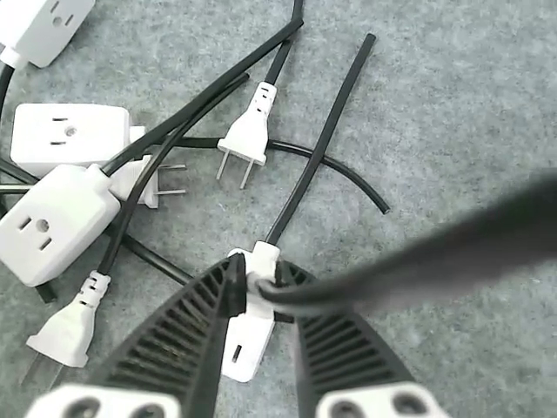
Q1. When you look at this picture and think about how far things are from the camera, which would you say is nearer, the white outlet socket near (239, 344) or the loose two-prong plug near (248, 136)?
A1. It looks like the white outlet socket is nearer.

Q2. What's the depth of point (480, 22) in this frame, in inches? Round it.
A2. About 9 in from the camera.

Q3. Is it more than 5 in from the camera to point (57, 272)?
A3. Yes.

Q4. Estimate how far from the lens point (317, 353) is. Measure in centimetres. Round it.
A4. 9 cm from the camera.

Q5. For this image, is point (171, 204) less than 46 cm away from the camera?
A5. Yes.

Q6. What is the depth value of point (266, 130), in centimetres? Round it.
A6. Somewhere near 19 cm.

